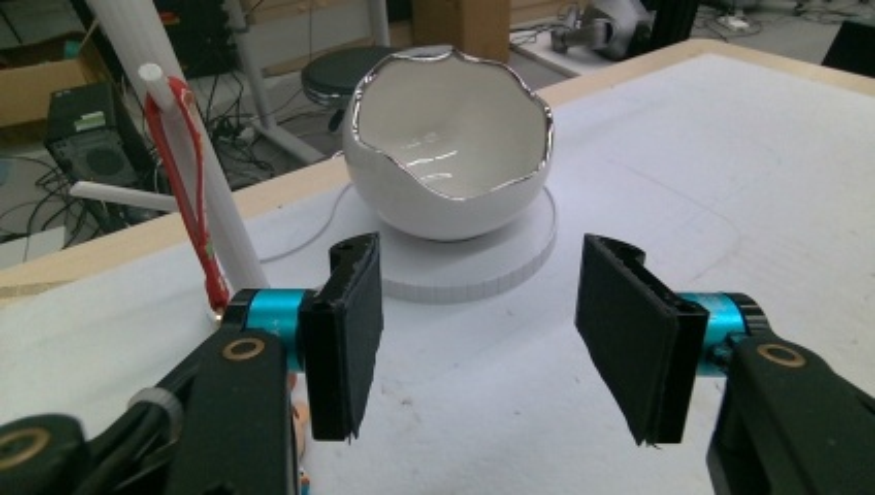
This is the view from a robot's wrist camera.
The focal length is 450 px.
the bowl measured width - 12.7 cm
